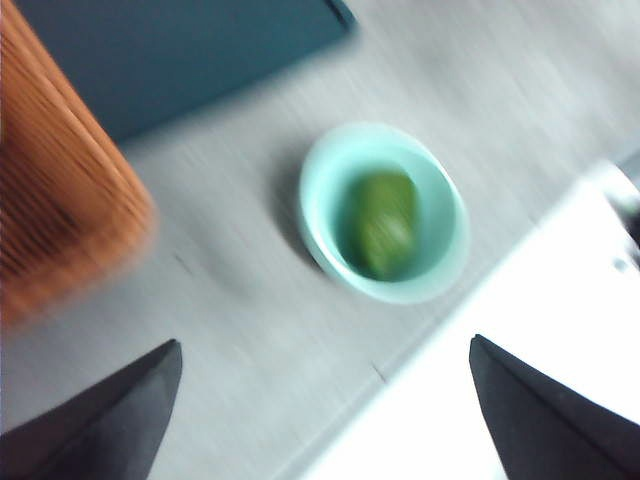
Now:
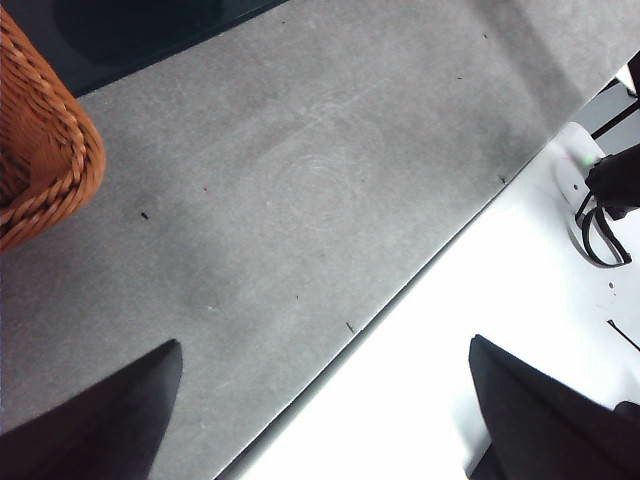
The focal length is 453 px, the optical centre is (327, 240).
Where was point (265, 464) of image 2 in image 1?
out of view
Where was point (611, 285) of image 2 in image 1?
out of view
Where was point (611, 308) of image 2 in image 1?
out of view
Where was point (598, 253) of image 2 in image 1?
out of view
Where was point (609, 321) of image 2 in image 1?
out of view
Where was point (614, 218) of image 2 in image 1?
out of view
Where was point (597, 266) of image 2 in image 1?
out of view
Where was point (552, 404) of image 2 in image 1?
on the gripper
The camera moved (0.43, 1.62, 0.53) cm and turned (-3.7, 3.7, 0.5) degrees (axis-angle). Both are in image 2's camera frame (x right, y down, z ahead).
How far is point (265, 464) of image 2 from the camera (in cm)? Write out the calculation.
Same point in image 1: out of view, so can't triangulate
Estimated depth ≈ 27.8 cm
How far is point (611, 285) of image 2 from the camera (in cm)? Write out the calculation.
Same point in image 1: out of view, so can't triangulate
Estimated depth ≈ 46.1 cm
